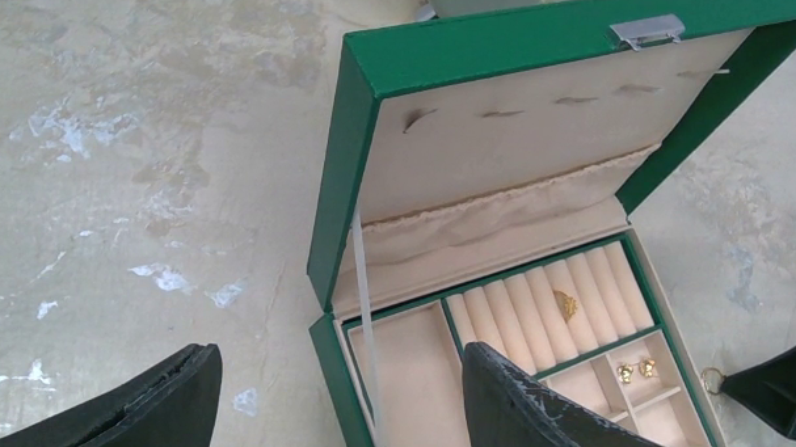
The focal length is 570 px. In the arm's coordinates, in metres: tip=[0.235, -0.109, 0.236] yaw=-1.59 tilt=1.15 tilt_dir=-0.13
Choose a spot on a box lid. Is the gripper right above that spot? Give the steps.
Box lid: pixel (489, 101)
Going straight down, the gripper lands at: (268, 405)
Gap right in the picture ≈ 0.070 m
Gap up in the picture ≈ 0.114 m
Picture right, in the arm's axes = (cos(yaw), sin(yaw)) = (cos(-1.59), sin(-1.59)) = (-0.019, -1.000)
Picture up, in the arm's axes = (-sin(yaw), cos(yaw)) = (1.000, -0.019)
Move = gap right × picture right + gap up × picture up = 0.070 × (-0.019, -1.000) + 0.114 × (1.000, -0.019) = (0.113, -0.072) m
Target = tip + move = (0.235, -0.109) + (0.113, -0.072) = (0.348, -0.181) m
Distance to move = √(0.113² + (-0.072)²) = 0.134 m
Lined up (within 0.02 m)? 0.134 ≥ 0.02, so no
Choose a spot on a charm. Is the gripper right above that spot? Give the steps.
Charm: pixel (567, 304)
Going straight down, the gripper lands at: (268, 405)
Gap right in the picture ≈ 0.182 m
Gap up in the picture ≈ 0.063 m
Picture right, in the arm's axes = (cos(yaw), sin(yaw)) = (cos(-1.59), sin(-1.59)) = (-0.019, -1.000)
Picture up, in the arm's axes = (-sin(yaw), cos(yaw)) = (1.000, -0.019)
Move = gap right × picture right + gap up × picture up = 0.182 × (-0.019, -1.000) + 0.063 × (1.000, -0.019) = (0.060, -0.183) m
Target = tip + move = (0.235, -0.109) + (0.060, -0.183) = (0.295, -0.292) m
Distance to move = √(0.060² + (-0.183)²) = 0.193 m
Lined up (within 0.02 m)? 0.193 ≥ 0.02, so no
